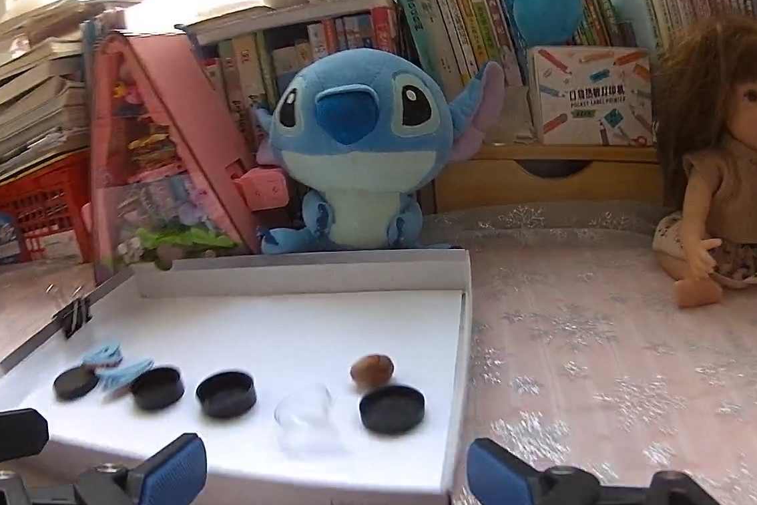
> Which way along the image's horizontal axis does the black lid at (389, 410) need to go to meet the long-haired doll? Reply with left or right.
Right.
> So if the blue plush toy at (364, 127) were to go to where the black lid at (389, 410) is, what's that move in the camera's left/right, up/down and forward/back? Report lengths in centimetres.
Right by 0.8 cm, then down by 18.5 cm, then back by 9.1 cm.
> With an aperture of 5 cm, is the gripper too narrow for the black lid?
No.
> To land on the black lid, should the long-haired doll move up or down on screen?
Down.
